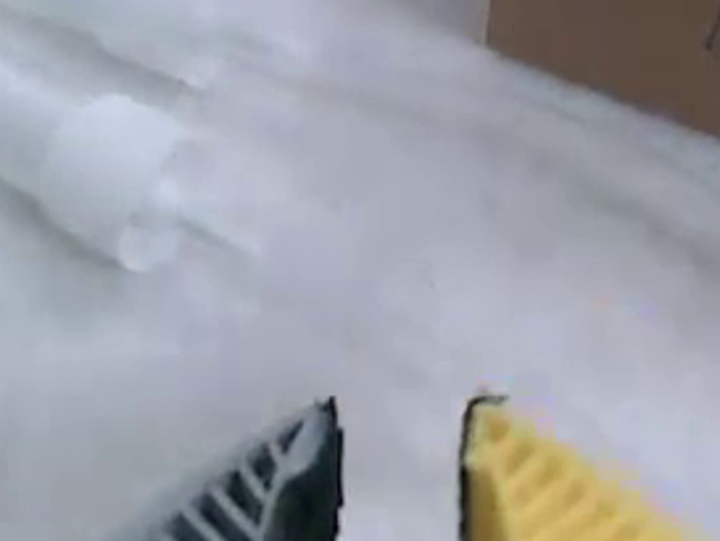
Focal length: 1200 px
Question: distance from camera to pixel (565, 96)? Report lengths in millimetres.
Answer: 216 millimetres.

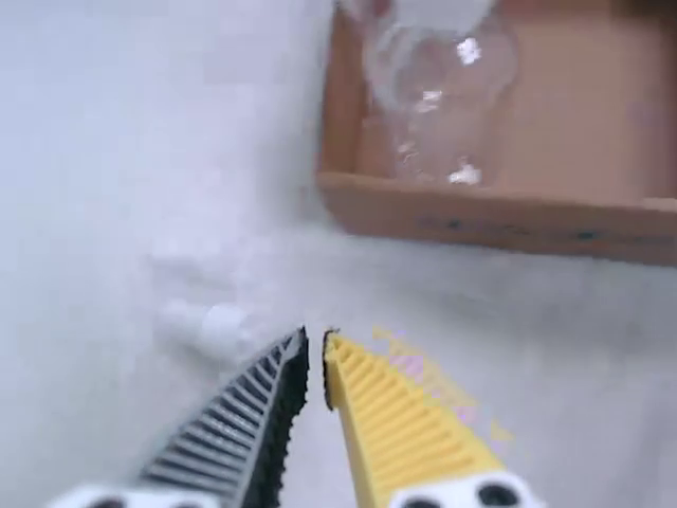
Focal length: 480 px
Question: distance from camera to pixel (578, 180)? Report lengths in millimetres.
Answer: 222 millimetres.

